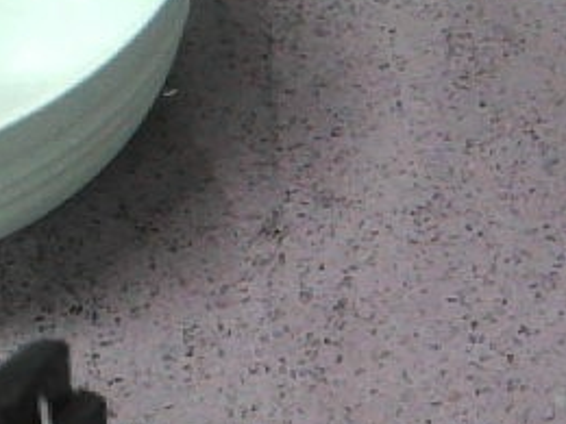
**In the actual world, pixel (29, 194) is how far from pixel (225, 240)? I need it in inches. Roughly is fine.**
Somewhere around 3 in.

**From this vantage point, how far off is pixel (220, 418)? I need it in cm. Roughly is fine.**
About 31 cm.

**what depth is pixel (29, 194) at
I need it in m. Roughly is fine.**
0.28 m from the camera.

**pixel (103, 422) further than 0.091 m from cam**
yes

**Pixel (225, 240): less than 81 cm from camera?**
yes

